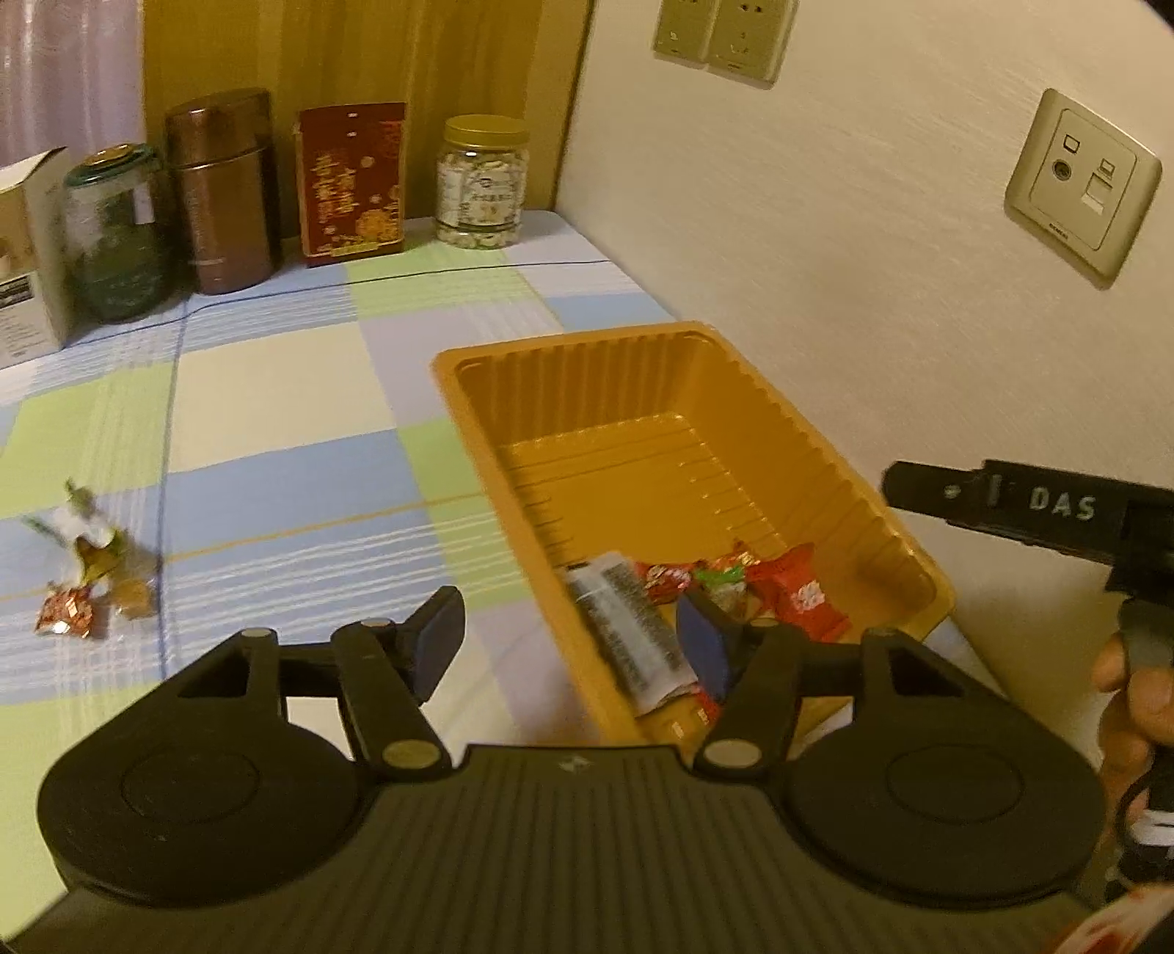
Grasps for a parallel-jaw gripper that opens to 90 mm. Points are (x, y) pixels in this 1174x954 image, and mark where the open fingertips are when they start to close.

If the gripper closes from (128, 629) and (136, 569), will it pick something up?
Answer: Yes

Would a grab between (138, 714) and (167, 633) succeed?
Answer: No

